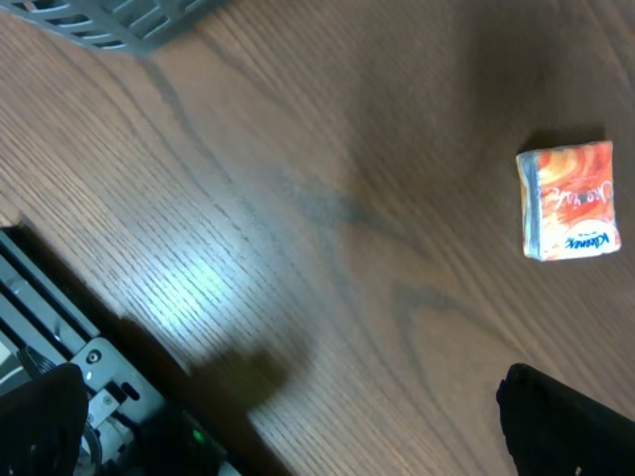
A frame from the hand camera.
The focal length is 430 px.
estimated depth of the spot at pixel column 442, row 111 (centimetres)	30.9
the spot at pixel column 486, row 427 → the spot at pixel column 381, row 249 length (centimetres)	15.5
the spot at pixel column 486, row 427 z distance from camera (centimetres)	32.6
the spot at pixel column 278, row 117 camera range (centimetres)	30.7
